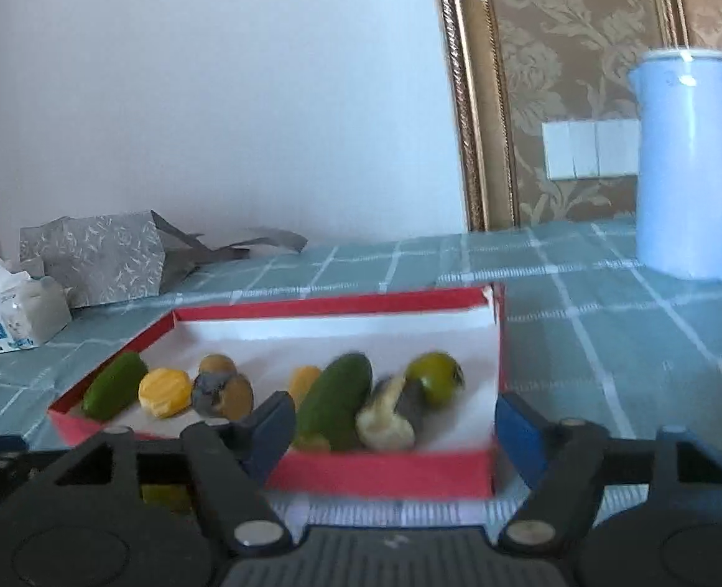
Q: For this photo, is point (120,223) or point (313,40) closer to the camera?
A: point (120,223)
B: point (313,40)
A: A: point (120,223)
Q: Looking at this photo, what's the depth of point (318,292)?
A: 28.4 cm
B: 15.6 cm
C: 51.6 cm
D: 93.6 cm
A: C: 51.6 cm
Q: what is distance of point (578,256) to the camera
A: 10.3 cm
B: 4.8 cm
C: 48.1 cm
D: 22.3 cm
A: C: 48.1 cm
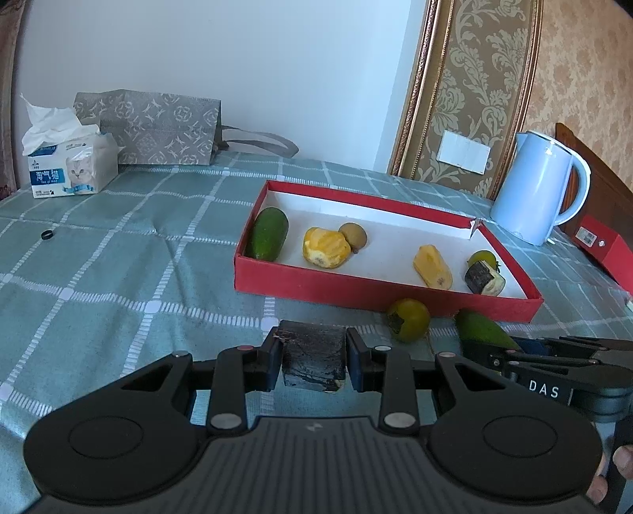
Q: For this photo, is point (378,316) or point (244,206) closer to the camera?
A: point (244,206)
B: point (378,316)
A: B: point (378,316)
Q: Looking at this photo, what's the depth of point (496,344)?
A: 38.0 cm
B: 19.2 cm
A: B: 19.2 cm
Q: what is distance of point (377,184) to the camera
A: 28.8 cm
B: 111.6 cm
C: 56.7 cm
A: C: 56.7 cm
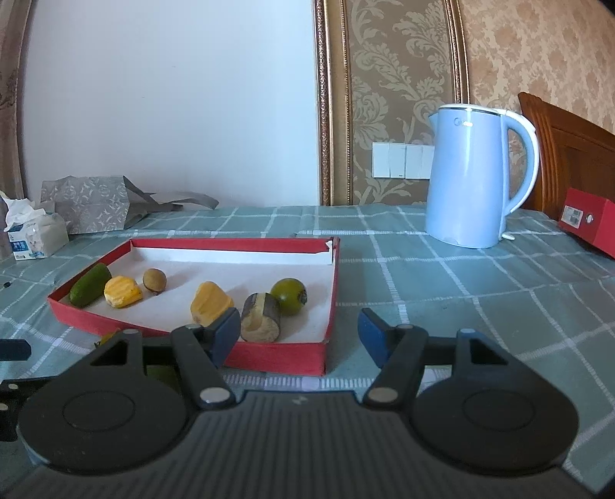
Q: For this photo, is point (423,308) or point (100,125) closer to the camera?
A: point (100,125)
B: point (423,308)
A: B: point (423,308)
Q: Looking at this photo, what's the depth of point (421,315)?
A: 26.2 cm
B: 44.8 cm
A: A: 26.2 cm
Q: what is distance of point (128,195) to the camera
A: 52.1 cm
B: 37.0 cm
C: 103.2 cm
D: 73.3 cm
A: A: 52.1 cm
